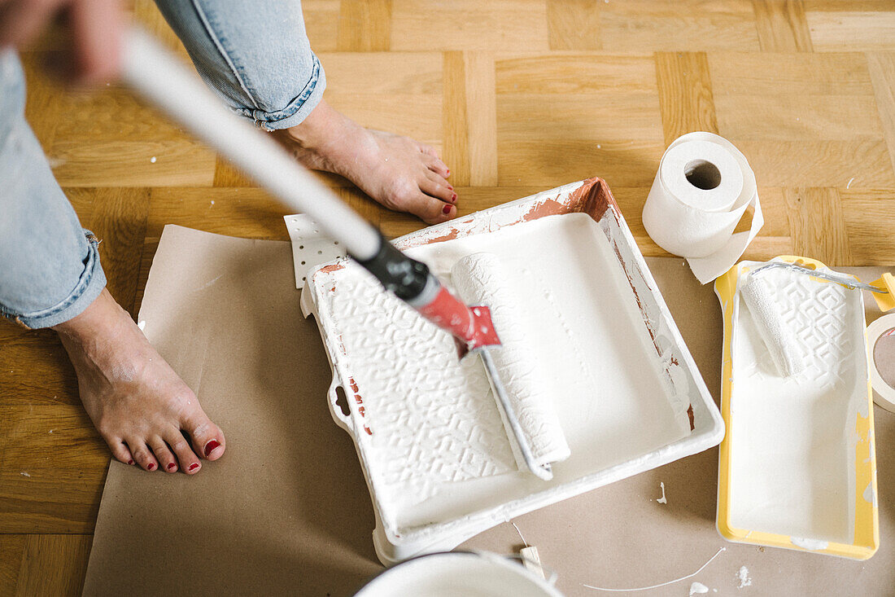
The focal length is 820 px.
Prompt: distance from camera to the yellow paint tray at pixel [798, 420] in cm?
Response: 79.6 cm.

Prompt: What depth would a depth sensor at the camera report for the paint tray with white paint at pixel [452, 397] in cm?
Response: 77.9 cm.

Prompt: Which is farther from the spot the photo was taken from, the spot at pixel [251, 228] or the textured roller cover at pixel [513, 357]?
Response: The spot at pixel [251, 228].

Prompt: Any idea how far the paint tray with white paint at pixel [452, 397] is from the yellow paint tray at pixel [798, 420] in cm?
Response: 33.6 cm.

